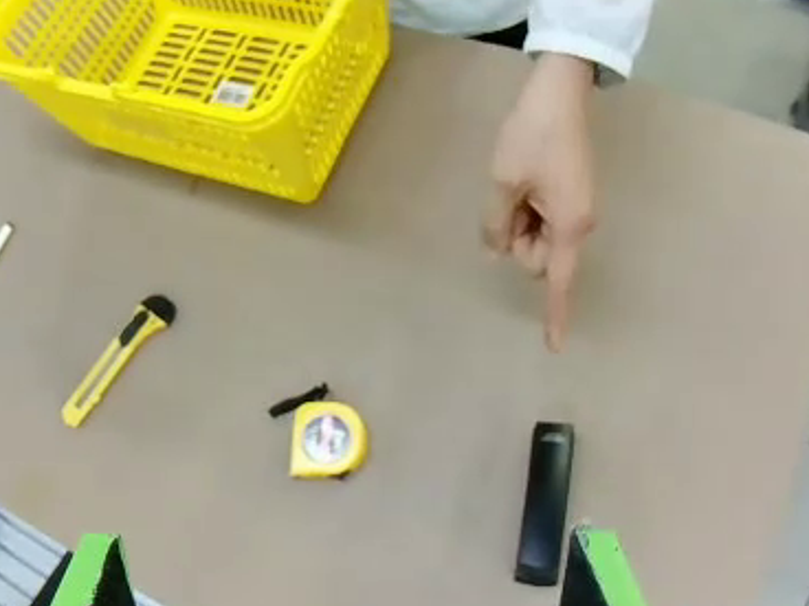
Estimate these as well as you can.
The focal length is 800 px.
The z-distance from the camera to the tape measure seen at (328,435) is 24.2 inches.
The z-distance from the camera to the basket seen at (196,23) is 33.0 inches.
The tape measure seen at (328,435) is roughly 2.3 inches across.
